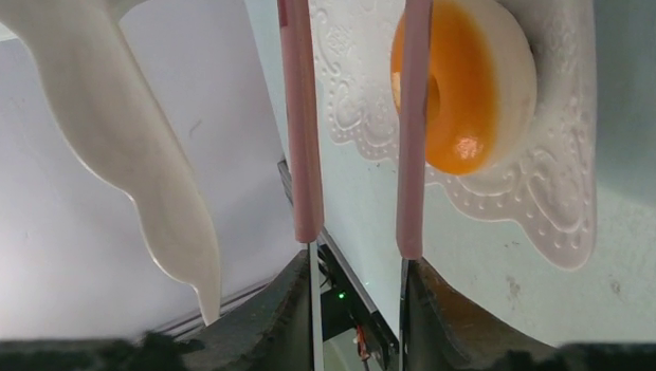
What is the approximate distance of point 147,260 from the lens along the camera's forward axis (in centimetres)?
86.0

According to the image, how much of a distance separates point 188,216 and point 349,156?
28.0 centimetres

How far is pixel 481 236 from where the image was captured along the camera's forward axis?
24.0cm

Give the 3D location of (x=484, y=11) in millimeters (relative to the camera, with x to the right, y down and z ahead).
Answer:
(50, -55, 142)

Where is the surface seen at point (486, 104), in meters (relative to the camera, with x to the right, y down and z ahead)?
(0.050, -0.026, 0.142)

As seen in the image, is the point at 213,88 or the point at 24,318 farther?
the point at 24,318

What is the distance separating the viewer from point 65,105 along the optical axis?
0.101 m

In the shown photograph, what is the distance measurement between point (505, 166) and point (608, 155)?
0.123 feet

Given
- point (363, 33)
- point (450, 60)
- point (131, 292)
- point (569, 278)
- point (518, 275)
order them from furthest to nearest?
point (131, 292) > point (363, 33) > point (518, 275) > point (569, 278) > point (450, 60)

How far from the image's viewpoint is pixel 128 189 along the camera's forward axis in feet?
0.394

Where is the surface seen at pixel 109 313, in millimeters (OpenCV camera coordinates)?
(-420, 247, 900)

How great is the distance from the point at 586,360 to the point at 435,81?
0.137 m

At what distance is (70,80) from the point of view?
0.329ft

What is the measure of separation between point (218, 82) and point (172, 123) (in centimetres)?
9.6

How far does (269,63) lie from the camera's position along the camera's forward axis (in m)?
0.586

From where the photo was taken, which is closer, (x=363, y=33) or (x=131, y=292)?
(x=363, y=33)

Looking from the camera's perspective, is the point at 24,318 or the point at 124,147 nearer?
the point at 124,147

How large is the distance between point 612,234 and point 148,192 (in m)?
0.151

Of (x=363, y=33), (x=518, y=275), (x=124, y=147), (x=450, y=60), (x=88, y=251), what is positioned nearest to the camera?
(x=124, y=147)

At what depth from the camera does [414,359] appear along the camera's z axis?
0.108m

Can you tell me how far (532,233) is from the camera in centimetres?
15.9

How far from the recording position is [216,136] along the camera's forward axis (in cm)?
77.0
